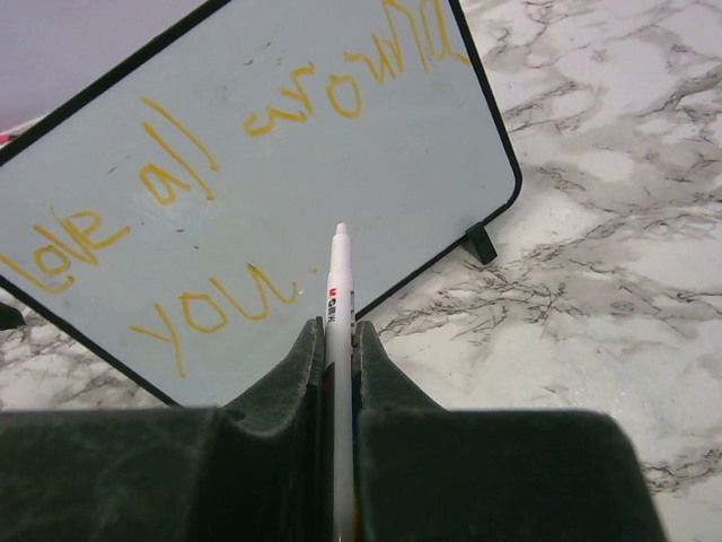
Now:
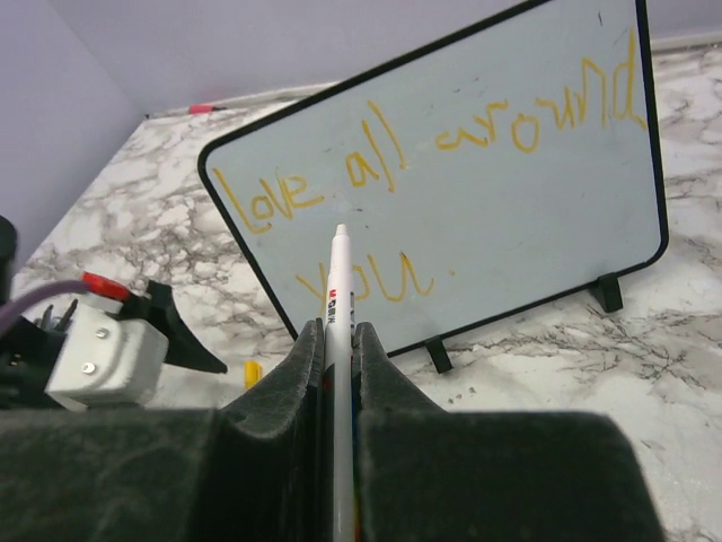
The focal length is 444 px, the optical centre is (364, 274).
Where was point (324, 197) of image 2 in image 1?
[129, 227]
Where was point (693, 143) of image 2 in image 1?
[521, 70]
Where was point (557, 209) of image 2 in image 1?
[405, 172]
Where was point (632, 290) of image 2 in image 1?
[501, 234]
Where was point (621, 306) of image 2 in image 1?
[495, 254]
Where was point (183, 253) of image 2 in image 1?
hidden
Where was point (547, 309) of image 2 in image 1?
[427, 277]
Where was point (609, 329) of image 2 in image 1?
[490, 280]
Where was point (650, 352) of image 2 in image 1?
[533, 294]
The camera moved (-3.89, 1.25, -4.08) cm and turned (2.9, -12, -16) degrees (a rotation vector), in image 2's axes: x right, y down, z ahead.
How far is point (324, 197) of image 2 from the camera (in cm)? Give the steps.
Same point in image 1: (129, 227)
Lens distortion: small
Without the rotation = (129, 227) rotated by (-2.9, 12, 16) degrees = (254, 207)
Parallax in x = 254 − 324 = -70 px
Pixels from centre = 254 − 364 = -110 px
Depth = (focal length × move right − pixels from centre × move ahead) / parallax = (444 × (-3.89) − (-110) × (-4.08)) / (-70) = (-1727.16 − 448.8) / (-70) = -2175.96 / (-70) = 31.1 cm
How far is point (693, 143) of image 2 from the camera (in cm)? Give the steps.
Same point in image 1: (521, 70)
Lens distortion: small
Without the rotation = (521, 70) rotated by (-2.9, 12, 16) degrees = (685, 144)
Parallax in x = 685 − 693 = -8 px, too small to triangulate
Depth ≈ 41.7 cm
